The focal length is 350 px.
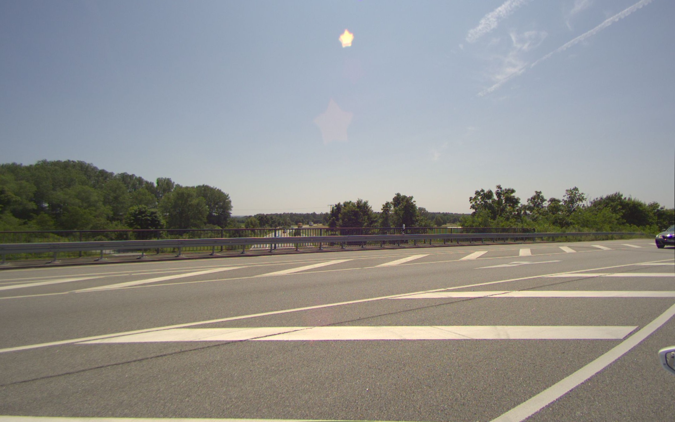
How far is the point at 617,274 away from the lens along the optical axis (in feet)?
29.0

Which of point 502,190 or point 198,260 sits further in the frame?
point 502,190

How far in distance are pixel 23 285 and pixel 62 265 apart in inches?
147

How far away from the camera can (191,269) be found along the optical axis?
9.92 meters

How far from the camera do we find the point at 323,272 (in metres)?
9.53

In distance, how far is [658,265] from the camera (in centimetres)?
1050

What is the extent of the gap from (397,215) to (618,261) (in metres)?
39.8

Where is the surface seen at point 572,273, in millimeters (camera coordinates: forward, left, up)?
(8855, -5941, -1477)

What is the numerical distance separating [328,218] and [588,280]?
174 ft

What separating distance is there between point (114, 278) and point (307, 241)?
10754mm

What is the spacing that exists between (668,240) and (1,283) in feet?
100

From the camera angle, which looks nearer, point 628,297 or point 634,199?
point 628,297

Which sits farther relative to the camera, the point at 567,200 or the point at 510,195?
the point at 567,200

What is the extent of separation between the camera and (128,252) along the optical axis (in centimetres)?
1406

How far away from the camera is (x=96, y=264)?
37.0 ft

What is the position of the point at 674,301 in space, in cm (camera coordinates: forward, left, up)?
(621, -599, -151)

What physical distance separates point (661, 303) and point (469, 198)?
1479 inches

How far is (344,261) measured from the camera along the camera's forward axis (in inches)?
463

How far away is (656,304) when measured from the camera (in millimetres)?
5959

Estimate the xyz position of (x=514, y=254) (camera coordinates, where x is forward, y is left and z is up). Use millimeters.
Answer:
(14292, -7182, -1633)

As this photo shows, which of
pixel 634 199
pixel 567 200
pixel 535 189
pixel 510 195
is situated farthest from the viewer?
pixel 634 199

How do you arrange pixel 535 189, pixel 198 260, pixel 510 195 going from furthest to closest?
1. pixel 535 189
2. pixel 510 195
3. pixel 198 260

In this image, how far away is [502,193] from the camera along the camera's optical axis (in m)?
37.0
